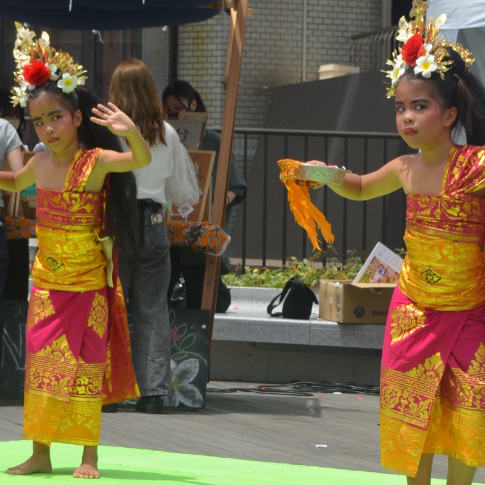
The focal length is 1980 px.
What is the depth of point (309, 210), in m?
7.261
